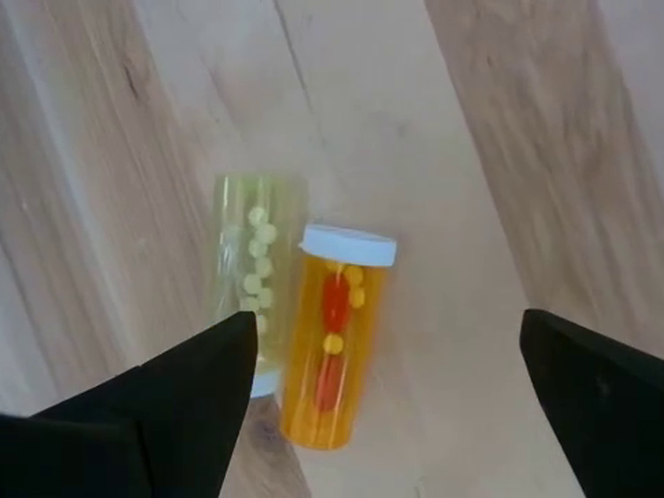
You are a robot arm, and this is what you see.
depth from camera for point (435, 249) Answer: About 5.5 inches from the camera.
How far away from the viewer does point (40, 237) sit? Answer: It's about 6.4 inches away.
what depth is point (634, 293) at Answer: About 5.1 inches.
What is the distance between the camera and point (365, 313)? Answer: The depth is 5.4 inches.
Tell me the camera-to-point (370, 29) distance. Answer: The depth is 5.5 inches.
